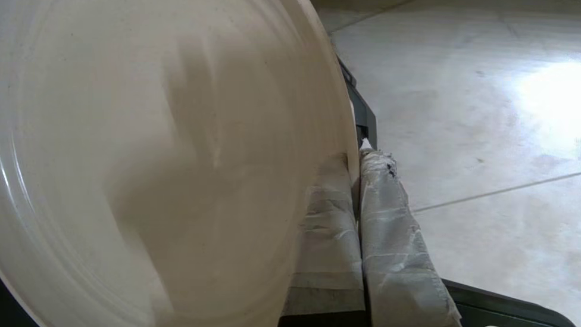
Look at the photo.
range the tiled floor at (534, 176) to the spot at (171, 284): 579 mm.
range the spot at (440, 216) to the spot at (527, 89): 238 mm.
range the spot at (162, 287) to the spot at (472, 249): 565 mm.
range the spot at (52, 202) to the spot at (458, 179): 565 mm.
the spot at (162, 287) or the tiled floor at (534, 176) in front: The spot at (162, 287).
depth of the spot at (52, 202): 201 mm.
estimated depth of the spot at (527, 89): 552 mm.
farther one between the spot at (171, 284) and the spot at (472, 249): The spot at (472, 249).
